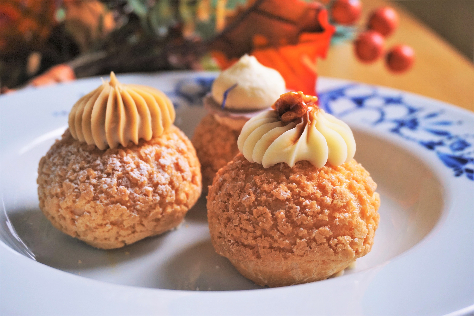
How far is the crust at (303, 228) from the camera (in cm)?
21.8
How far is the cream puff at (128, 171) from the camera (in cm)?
23.7
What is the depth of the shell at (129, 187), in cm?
24.1
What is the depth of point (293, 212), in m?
0.199
